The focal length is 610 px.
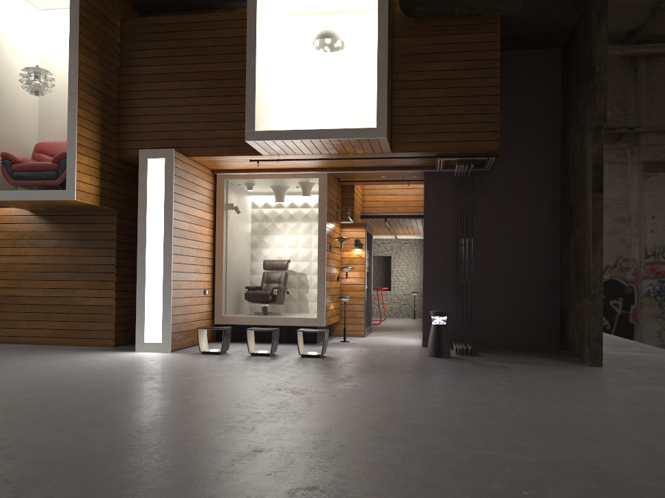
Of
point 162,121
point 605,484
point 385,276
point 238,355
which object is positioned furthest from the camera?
point 385,276

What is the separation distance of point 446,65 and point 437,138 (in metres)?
1.09

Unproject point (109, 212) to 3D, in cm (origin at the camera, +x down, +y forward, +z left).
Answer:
(-60, 990, 363)

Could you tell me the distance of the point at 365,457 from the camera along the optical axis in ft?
12.0

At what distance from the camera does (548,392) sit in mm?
6006

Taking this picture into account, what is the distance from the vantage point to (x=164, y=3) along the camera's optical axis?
10.4 meters

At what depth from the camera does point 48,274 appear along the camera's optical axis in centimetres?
1001

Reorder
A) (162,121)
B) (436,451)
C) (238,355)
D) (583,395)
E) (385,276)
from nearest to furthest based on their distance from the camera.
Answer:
(436,451) < (583,395) < (238,355) < (162,121) < (385,276)

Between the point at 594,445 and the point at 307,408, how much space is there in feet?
7.45

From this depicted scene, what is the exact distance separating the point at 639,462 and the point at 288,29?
8834 millimetres

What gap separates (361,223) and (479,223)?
2.71 m

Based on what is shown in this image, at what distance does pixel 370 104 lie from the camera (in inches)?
398

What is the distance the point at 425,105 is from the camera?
917 cm

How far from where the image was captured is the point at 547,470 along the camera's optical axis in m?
3.44

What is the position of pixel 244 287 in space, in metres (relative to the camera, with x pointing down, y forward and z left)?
(0.77, 12.08, 1.76)

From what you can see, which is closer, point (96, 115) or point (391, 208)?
point (96, 115)

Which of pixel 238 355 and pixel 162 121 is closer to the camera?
pixel 238 355

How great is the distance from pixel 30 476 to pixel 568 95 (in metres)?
9.16

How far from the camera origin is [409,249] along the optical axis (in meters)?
19.8

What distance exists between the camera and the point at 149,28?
9977mm

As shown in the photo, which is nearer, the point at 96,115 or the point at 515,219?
the point at 96,115

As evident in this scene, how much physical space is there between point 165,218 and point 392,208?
5836 mm

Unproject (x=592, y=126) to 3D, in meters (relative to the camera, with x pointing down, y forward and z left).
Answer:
(-1.65, 8.16, -3.49)
